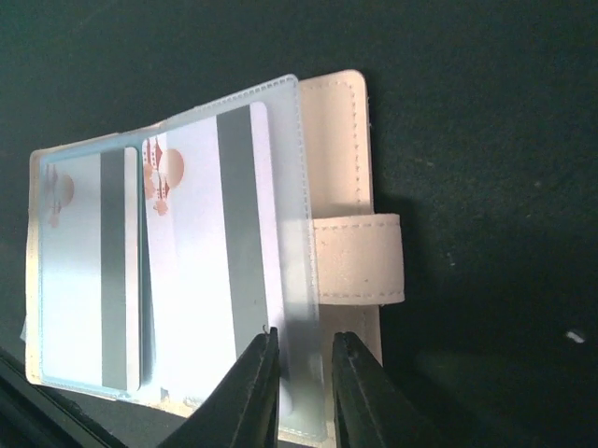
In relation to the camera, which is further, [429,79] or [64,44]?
[64,44]

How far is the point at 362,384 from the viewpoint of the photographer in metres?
0.06

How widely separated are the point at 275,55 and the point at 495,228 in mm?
84

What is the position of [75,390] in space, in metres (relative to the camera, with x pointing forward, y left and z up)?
(0.148, 0.090, -0.068)

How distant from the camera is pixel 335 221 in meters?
0.09

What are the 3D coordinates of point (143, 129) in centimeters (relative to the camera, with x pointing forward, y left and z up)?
(12.6, 5.3, 3.3)

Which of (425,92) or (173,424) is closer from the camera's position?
(425,92)

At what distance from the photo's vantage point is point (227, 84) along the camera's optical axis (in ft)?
0.41

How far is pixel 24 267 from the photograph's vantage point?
0.18 m

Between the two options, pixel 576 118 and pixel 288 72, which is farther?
pixel 288 72

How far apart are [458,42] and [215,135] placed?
7.0 cm

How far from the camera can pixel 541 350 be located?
0.267 feet

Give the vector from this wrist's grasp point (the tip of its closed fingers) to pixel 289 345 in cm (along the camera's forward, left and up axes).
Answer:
(0.3, 0.4, 0.1)

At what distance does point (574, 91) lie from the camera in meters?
0.08

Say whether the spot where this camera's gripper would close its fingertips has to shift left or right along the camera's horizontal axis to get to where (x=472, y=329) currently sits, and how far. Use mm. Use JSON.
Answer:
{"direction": "right", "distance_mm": 40}

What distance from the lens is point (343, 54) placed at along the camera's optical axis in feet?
0.35

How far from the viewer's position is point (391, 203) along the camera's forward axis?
0.10 meters

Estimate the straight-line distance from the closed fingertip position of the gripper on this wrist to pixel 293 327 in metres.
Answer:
0.007

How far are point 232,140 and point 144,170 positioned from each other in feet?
0.13

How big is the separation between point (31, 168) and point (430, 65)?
168 mm

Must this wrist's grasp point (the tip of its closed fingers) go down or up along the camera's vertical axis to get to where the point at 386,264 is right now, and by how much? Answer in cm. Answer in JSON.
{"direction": "up", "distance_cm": 2.4}

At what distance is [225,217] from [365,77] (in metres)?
0.06

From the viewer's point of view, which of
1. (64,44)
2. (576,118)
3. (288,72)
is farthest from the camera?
(64,44)

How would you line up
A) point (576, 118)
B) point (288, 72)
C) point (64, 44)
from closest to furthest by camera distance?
point (576, 118), point (288, 72), point (64, 44)

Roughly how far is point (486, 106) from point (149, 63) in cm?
12.4

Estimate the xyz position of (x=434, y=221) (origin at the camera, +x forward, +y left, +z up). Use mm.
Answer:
(93, -36, 1)

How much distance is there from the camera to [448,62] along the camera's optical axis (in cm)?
9.4
